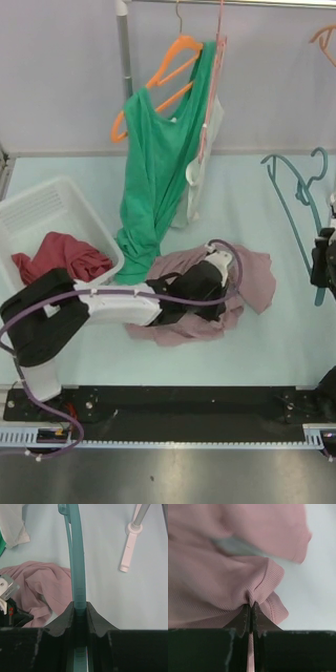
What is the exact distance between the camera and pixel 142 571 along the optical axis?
48.7 cm

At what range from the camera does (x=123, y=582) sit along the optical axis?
0.475 m

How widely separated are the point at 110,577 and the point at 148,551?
0.594 ft

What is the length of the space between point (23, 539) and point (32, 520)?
0.098 meters

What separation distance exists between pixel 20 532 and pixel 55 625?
1.711 feet

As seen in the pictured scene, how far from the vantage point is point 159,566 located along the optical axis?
49.5cm

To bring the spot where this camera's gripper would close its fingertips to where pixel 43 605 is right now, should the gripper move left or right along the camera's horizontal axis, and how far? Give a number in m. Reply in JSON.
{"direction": "left", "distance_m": 0.121}

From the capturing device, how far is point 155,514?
56.2 centimetres

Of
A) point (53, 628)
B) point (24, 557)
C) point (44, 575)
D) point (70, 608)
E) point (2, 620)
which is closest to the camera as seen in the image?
point (53, 628)

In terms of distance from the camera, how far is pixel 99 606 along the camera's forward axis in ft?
1.472

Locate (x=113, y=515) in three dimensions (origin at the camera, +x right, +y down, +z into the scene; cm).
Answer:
(11.9, -29.8, 55.8)

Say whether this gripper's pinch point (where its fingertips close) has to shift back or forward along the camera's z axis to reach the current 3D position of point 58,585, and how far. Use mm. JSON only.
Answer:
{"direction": "forward", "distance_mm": 284}

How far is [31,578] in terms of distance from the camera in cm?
41.5

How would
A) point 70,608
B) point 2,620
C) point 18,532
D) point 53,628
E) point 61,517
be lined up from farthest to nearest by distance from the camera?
point 61,517
point 18,532
point 2,620
point 70,608
point 53,628

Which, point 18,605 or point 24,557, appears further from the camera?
point 24,557

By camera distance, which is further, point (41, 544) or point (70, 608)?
point (41, 544)

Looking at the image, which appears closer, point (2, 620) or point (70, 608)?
point (70, 608)

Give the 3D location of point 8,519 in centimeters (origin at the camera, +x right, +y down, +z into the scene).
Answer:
(-21.2, -19.3, 38.0)

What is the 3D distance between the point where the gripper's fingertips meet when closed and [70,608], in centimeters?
3.3

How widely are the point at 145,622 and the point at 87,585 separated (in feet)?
0.731

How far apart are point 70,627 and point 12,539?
44.7 centimetres

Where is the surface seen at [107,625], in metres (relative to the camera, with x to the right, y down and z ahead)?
(0.015, 0.023, 0.083)

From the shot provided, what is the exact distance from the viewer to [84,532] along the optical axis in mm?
532

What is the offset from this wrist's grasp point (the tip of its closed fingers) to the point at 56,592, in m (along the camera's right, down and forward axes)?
(-0.081, -0.003, 0.273)

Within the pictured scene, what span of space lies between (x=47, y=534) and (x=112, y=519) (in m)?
0.269

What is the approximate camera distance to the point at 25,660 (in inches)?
1.19

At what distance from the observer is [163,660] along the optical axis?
3.0 centimetres
